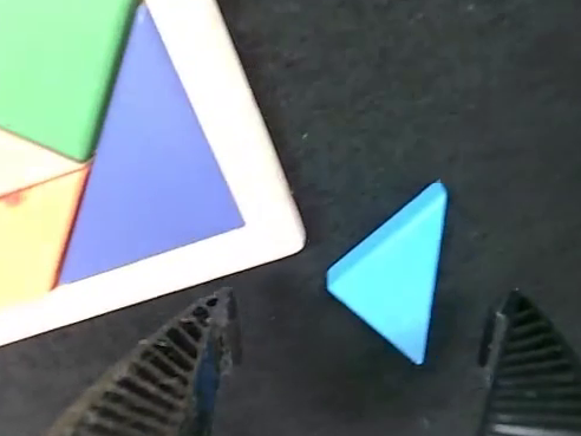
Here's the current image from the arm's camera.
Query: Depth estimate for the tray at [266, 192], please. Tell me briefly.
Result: Estimated at 12 centimeters.
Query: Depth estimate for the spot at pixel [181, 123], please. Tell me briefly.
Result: Estimated at 11 centimeters.
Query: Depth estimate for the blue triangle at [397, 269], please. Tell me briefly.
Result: Estimated at 13 centimeters.
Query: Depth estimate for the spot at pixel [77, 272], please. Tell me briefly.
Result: Estimated at 13 centimeters.
